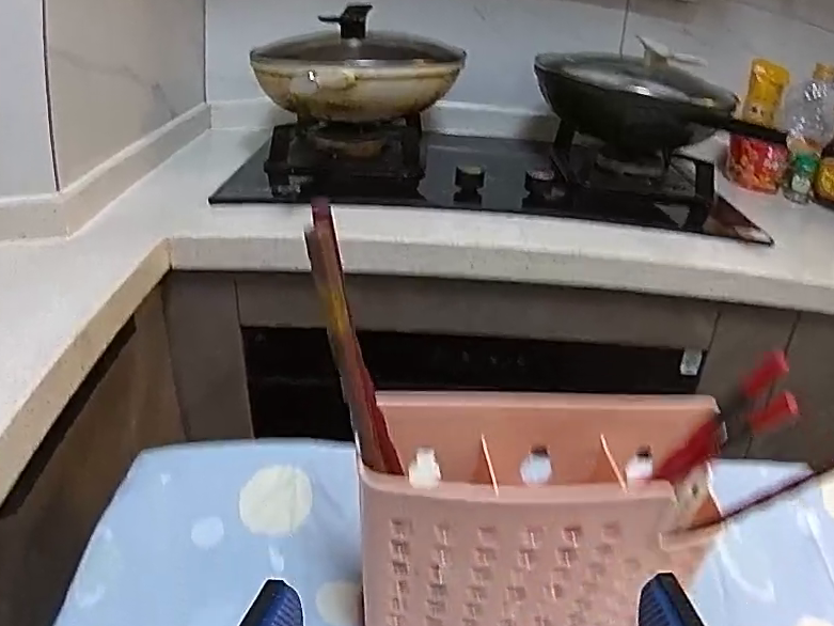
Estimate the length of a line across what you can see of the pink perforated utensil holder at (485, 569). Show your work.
True span ≈ 14.3 cm
Opposite edges: (362, 534), (667, 534)
Span in the image = 667 − 362 = 305 px
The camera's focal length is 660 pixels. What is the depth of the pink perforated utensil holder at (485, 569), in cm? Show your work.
Depth = focal length × true span / span in the image = 660 × 14.3 / 305 = 30.9 cm
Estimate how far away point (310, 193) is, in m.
0.788
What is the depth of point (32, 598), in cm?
43.2
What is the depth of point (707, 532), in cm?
31.4
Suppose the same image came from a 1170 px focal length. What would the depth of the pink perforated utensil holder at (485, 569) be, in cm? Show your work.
Depth = focal length × true span / span in the image = 1170 × 14.3 / 305 = 54.9 cm
